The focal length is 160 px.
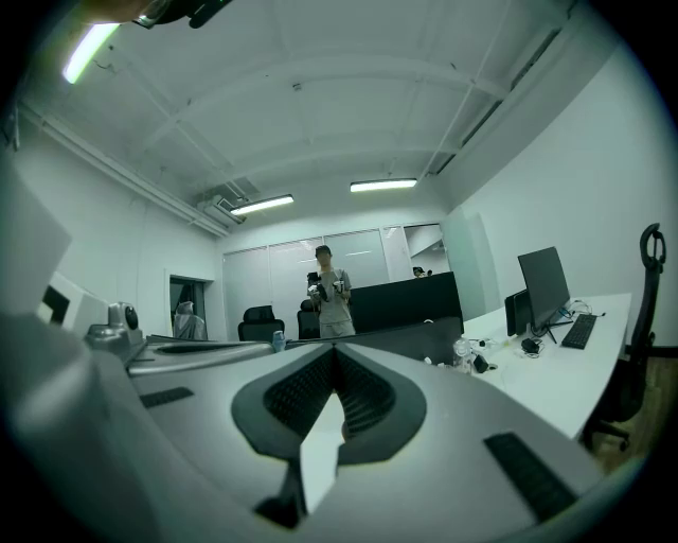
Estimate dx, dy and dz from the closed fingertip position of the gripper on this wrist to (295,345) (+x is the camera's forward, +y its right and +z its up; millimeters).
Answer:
(529, -180, -286)

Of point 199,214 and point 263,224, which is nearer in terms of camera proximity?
point 199,214

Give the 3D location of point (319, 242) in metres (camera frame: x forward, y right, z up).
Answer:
(3.129, -0.378, 0.480)

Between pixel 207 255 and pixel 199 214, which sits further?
pixel 207 255

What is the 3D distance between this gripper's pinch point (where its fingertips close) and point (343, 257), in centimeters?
290.8

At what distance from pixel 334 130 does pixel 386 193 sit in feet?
5.455

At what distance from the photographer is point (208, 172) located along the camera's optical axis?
2.257 metres

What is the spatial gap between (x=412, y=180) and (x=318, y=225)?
1.930 m

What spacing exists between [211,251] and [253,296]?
1589mm

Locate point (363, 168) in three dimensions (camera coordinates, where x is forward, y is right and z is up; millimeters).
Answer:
(3062, 539, 2088)

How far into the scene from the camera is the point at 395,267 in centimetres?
290.3

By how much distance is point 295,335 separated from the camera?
284.0cm

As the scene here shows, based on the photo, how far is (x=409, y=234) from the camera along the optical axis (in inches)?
120.75

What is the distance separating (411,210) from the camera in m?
3.120

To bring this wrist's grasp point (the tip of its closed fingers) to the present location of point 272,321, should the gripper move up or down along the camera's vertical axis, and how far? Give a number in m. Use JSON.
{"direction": "down", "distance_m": 0.493}

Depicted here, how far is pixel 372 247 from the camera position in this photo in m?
3.004

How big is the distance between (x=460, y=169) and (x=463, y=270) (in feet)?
6.922

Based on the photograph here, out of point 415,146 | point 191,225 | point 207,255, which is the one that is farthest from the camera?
point 207,255

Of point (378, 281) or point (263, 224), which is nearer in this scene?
point (378, 281)

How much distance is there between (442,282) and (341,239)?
2410mm

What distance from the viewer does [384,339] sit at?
620mm

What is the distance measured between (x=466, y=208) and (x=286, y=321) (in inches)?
158.27

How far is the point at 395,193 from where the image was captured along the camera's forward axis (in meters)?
3.205

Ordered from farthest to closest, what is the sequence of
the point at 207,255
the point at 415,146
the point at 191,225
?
the point at 207,255, the point at 191,225, the point at 415,146

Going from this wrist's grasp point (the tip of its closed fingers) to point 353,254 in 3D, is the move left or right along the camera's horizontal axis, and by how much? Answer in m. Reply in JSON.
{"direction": "right", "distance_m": 0.288}

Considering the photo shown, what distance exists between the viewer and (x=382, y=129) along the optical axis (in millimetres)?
2129

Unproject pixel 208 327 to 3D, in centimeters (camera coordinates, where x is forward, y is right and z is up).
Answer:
(295.5, -299.9, -139.7)
